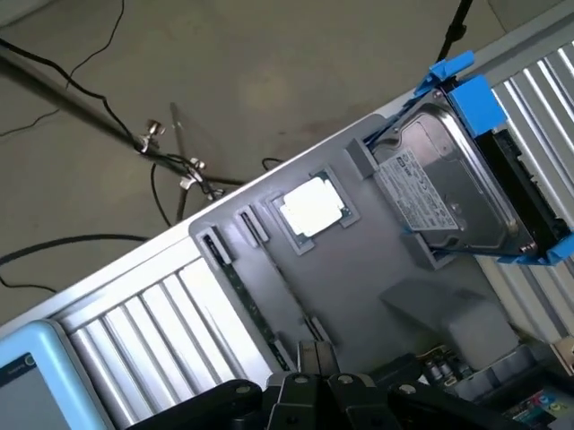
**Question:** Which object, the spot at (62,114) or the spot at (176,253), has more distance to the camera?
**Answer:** The spot at (62,114).

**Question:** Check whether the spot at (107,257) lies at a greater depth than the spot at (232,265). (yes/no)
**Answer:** Yes.

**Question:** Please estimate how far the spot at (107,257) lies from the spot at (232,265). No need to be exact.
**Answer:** Roughly 99 cm.

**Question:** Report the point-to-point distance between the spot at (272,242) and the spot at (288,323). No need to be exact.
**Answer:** Roughly 7 cm.

